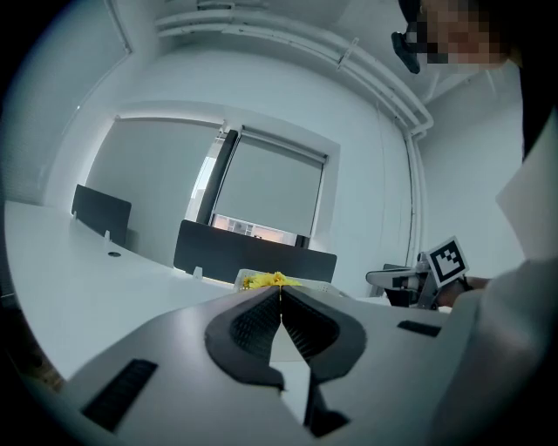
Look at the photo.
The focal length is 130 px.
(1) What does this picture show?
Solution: A fisheye view from a gripper over a white desk, with a yellow item in a pale container ahead, dark desk dividers and windows with blinds behind, and a second device bearing a black-and-white square marker on the right.
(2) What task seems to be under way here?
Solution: Possibly handling the yellow item on the desk
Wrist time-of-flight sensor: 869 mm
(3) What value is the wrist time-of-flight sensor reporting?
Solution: 869 mm
(4) In this picture, how far from the camera is the point located at [264, 280]? Reply in plain English.
Solution: The camera is 13.4 in from the point located at [264, 280].
(5) What distance separates the spot at pixel [283, 337] from the camera? Reply in plain English.
Solution: Estimated at 8.6 in.
